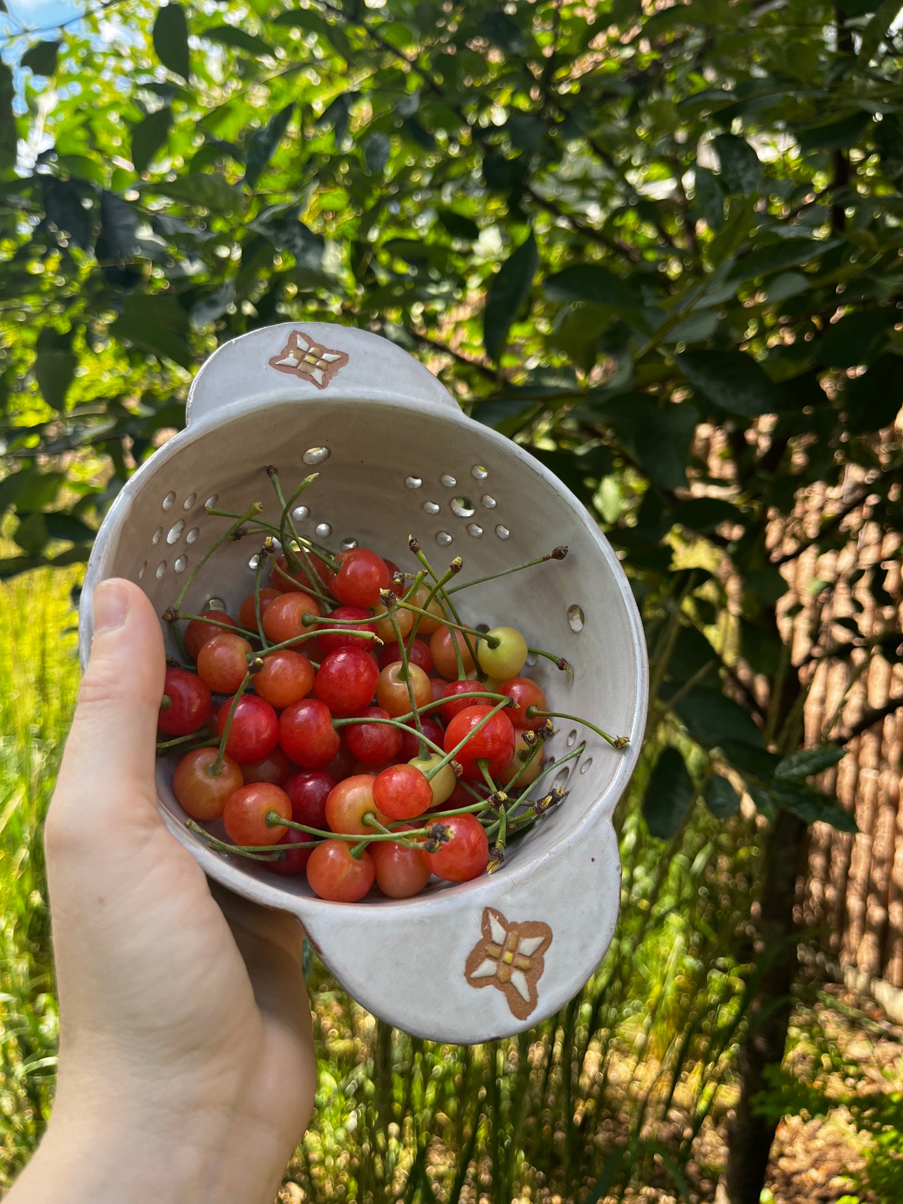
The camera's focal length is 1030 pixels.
<question>What's the actual width across the pile of cherries in centimeters? Roughly is fine. Reply in plain English.</question>
<answer>My estimate is 10 cm.</answer>
<question>What's the actual width across the cherry at column 205, row 784 in centimeters? Roughly is fine. Reply in plain English.</question>
<answer>My estimate is 2 cm.</answer>
<question>What's the z-distance of the cherry at column 205, row 784 from the camera in centimeters? Roughly is fine. Reply in plain English.</question>
<answer>Around 27 cm.</answer>
